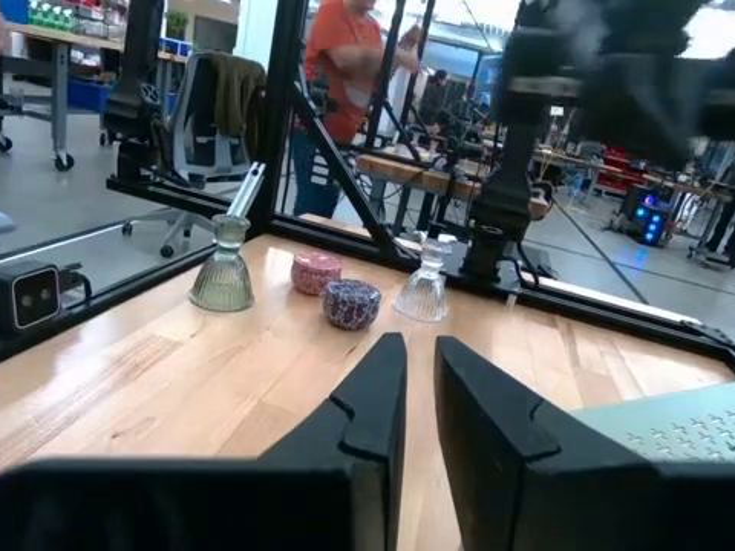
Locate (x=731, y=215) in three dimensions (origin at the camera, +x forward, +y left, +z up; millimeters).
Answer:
(4433, -3326, 552)

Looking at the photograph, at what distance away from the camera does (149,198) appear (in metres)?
0.848

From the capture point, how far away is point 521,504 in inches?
2.37

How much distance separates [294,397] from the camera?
40.7cm

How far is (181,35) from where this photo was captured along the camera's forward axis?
4.083 m

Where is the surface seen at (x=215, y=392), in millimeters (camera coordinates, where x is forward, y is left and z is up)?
(389, 118, -91)

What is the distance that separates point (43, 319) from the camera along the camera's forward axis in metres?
0.409

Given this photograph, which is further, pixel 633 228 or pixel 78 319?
pixel 633 228

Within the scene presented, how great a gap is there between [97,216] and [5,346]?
110.89 inches

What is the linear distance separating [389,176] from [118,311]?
5.520 ft

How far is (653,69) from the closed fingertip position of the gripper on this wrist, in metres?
0.297

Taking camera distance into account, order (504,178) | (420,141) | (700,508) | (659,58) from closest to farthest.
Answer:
(700,508) < (659,58) < (504,178) < (420,141)

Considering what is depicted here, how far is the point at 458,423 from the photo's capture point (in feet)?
0.286

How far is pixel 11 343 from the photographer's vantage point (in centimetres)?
37.9

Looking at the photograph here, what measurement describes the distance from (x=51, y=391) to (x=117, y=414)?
0.174 ft

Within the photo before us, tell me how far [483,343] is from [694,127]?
334 millimetres

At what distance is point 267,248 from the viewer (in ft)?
2.426

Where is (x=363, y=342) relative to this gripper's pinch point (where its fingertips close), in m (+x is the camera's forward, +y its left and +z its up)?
(0.414, 0.016, -0.051)

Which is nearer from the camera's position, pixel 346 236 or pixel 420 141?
pixel 346 236

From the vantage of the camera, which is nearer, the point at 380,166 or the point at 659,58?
the point at 659,58

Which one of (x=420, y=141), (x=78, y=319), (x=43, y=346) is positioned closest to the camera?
(x=43, y=346)

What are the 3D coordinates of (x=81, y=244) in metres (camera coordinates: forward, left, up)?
(2.522, 1.439, 0.158)

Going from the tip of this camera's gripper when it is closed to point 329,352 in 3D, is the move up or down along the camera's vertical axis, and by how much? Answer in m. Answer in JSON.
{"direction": "down", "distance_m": 0.057}

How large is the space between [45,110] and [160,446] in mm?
4295

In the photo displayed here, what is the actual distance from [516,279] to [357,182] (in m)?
0.294

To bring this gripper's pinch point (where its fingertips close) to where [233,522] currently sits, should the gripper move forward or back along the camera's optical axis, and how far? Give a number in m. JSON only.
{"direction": "back", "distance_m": 0.074}

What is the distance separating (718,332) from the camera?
2.451 ft
